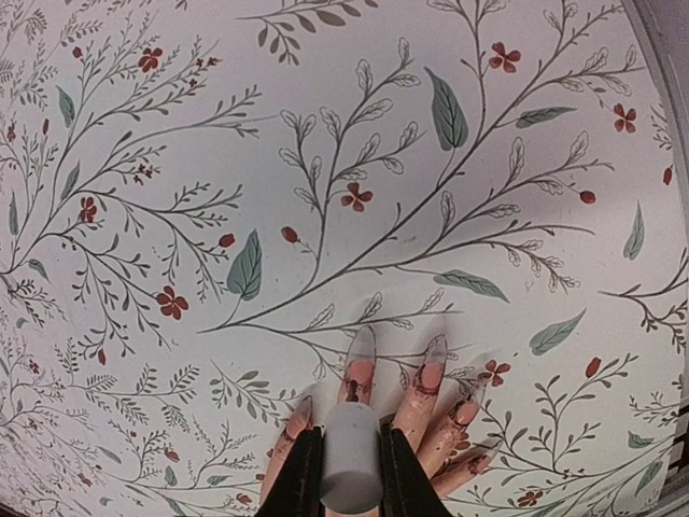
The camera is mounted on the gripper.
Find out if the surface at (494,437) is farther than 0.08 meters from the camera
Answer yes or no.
Yes
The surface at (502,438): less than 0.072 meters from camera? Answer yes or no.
No
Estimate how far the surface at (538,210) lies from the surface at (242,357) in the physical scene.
0.154 meters
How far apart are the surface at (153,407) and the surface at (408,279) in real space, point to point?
0.175 meters
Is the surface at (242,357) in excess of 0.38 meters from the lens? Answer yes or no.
No
